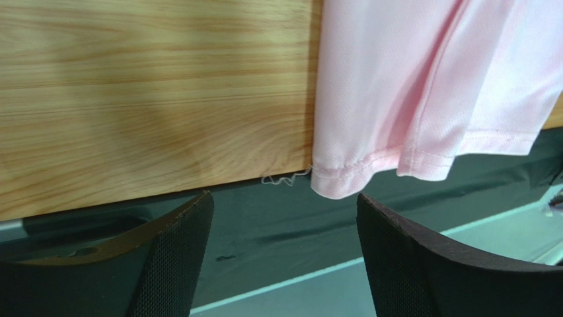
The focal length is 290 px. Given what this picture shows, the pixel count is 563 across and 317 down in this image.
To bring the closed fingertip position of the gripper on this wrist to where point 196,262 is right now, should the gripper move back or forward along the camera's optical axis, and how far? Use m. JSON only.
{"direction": "back", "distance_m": 0.030}

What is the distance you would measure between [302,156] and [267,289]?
0.472 ft

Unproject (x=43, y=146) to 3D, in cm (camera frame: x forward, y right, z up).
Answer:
(11.7, -10.0, 0.6)

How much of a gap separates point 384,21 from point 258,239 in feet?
0.511

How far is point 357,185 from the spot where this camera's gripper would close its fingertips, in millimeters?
55

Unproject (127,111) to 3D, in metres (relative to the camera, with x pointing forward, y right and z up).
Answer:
(0.120, -0.067, 0.021)

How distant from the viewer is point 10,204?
126mm

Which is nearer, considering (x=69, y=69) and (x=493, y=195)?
(x=69, y=69)

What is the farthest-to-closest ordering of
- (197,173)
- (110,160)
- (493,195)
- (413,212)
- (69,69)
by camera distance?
(493,195), (413,212), (197,173), (110,160), (69,69)

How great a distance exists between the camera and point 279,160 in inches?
6.60

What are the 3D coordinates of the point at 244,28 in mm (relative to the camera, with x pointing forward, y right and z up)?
(116, -17, 55)

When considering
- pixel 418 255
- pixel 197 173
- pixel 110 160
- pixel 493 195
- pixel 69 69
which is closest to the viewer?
pixel 418 255

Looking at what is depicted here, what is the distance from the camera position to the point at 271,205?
18.8 centimetres

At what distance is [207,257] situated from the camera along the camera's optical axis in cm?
19.6

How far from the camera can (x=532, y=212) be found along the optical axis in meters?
0.385

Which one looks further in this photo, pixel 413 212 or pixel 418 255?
pixel 413 212

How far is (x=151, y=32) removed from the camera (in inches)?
4.16

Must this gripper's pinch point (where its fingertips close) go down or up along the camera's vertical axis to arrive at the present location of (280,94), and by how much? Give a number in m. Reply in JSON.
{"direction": "up", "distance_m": 0.051}

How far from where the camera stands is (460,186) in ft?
0.871

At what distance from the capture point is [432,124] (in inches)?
6.58

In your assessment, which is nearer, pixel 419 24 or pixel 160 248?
pixel 160 248

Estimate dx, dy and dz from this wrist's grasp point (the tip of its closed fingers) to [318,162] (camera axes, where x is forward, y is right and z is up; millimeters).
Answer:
(16, 20, 18)

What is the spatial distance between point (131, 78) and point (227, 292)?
0.184 meters

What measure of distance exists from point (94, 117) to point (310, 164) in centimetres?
11.4

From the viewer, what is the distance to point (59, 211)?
0.450 feet

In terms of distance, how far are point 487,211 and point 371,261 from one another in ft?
0.928

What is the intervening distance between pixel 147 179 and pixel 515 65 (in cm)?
24.3
